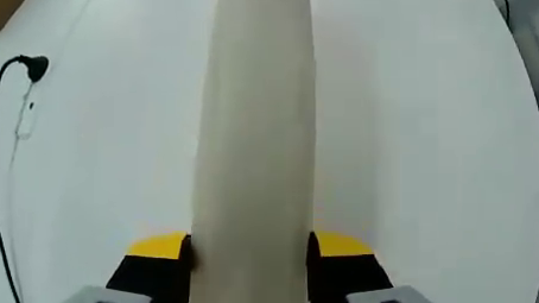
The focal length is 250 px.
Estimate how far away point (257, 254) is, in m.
0.095
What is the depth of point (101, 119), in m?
0.191
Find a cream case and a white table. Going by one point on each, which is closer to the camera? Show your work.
Cream case: pixel (253, 152), depth ≈ 10.6 cm
White table: pixel (423, 128), depth ≈ 15.3 cm
Depths: 10.6 < 15.3
Answer: cream case
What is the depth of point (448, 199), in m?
0.132
